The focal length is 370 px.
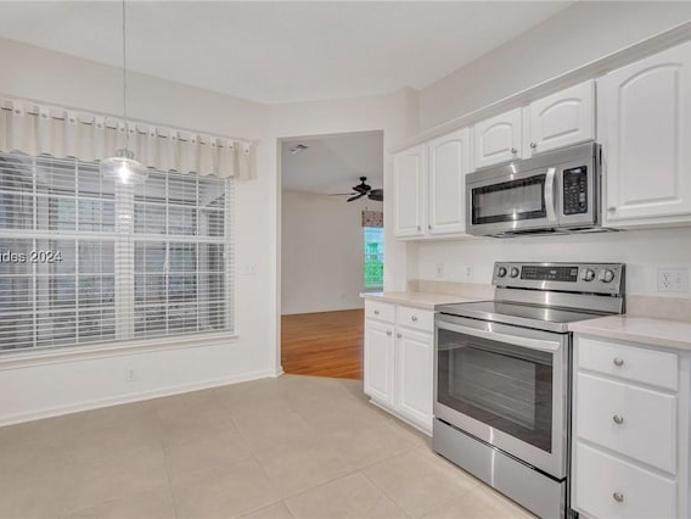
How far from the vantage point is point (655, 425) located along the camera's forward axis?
1407mm

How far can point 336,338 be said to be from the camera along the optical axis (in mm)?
5878

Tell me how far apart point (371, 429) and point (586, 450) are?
1.44m

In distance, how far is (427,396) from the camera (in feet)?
8.24

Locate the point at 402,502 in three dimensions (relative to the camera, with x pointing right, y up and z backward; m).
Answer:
(0.29, -1.23, -1.88)

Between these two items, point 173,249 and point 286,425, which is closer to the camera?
point 286,425

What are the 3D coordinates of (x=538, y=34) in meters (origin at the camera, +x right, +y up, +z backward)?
(1.34, 1.56, -2.56)

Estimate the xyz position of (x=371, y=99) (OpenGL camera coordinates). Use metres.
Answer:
(0.26, 1.58, -3.68)

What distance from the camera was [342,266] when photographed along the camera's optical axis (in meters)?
9.07

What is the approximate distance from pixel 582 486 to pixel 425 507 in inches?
28.5

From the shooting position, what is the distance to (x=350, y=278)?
920 cm

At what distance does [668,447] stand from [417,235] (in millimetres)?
2001

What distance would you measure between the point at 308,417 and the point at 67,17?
3.32 meters

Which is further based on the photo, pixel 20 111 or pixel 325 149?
pixel 325 149

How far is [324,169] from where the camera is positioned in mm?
6412

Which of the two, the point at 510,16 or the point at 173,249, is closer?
the point at 510,16

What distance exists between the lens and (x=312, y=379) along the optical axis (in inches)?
151

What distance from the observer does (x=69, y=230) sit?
10.2 ft

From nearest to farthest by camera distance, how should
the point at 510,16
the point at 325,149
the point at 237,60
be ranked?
1. the point at 510,16
2. the point at 237,60
3. the point at 325,149

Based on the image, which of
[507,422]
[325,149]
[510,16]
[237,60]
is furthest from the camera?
[325,149]

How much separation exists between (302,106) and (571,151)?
2.75 meters

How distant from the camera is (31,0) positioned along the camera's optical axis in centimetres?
245

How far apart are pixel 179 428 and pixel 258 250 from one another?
180 centimetres
